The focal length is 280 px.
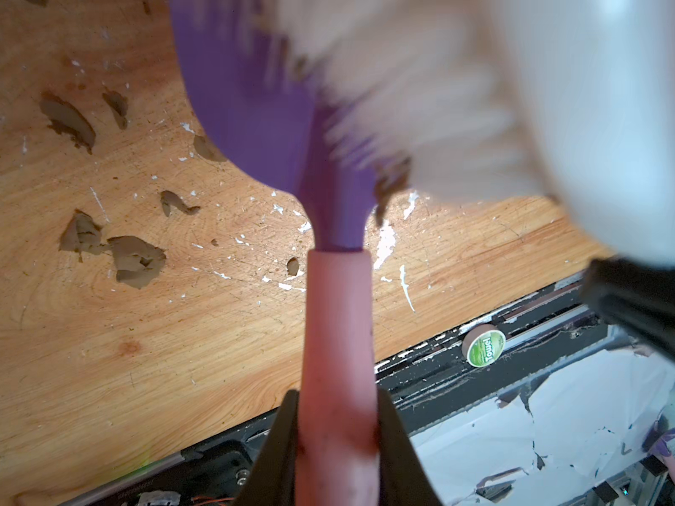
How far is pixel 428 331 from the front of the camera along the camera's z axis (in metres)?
0.28

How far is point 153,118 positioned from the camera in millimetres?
162

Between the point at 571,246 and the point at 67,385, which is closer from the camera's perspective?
the point at 67,385

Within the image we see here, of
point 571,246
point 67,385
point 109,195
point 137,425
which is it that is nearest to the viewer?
point 109,195

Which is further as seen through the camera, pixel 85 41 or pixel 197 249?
pixel 197 249

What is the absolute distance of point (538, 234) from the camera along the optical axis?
0.879ft

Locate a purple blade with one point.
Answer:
(247, 110)

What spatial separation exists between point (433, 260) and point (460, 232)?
33 mm

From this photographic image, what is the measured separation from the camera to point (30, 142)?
0.15m

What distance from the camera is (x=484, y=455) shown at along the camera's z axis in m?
0.40

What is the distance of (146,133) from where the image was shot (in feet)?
0.54

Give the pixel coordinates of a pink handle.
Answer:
[337,333]

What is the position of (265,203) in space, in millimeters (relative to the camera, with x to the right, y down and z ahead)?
(-50, -33, 196)

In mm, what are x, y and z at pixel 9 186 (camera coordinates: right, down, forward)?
(-188, -36, 158)

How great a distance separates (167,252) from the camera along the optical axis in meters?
0.19

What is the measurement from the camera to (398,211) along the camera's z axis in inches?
8.82

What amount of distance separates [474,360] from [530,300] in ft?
0.27

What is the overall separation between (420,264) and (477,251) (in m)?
0.06

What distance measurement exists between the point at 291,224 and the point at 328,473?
16.1 centimetres
